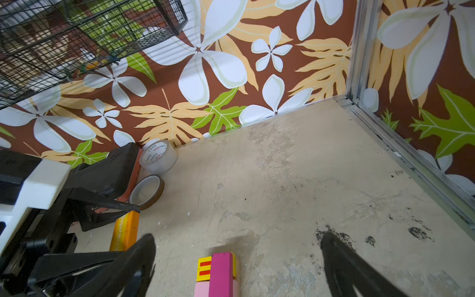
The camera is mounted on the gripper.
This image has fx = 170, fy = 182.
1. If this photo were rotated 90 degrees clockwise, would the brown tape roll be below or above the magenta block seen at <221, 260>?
above
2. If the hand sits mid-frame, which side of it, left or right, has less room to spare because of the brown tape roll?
left
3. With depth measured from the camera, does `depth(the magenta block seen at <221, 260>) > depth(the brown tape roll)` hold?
no
